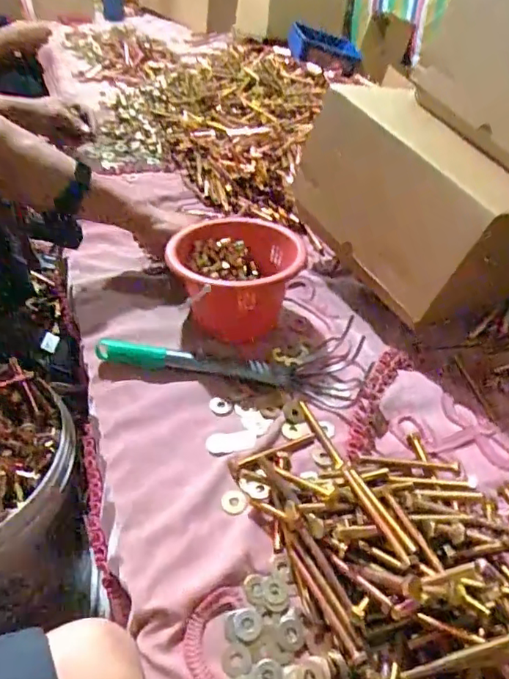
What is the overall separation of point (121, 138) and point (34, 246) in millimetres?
376

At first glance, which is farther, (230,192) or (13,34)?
(13,34)

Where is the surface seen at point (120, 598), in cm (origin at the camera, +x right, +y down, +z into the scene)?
(-14.0, 27.2, 56.3)

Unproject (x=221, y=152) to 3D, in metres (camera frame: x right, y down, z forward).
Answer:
(-0.062, -0.350, 1.005)

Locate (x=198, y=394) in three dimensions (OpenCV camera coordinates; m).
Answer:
(-0.069, 0.067, 0.657)

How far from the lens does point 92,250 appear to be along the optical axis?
2.831 feet

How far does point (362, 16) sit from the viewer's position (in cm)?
155.7

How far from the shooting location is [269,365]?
0.702 m

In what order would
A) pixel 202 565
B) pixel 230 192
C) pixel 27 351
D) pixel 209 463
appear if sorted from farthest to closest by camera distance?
pixel 27 351 → pixel 230 192 → pixel 209 463 → pixel 202 565

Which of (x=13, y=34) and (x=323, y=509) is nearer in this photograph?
(x=323, y=509)

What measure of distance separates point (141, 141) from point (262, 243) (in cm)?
50.8

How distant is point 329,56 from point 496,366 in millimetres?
1121

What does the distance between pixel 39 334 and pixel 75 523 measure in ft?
1.380

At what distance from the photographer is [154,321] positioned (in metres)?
0.742

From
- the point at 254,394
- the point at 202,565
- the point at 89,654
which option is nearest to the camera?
the point at 89,654

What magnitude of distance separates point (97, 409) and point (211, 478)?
16.6 centimetres

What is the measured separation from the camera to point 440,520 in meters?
0.494

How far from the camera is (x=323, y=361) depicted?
2.317ft

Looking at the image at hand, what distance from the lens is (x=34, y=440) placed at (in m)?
0.695

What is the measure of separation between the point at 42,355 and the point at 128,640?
28.75 inches

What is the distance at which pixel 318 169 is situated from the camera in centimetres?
82.6

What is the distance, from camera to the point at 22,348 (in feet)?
3.519

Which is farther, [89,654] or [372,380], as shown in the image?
[372,380]
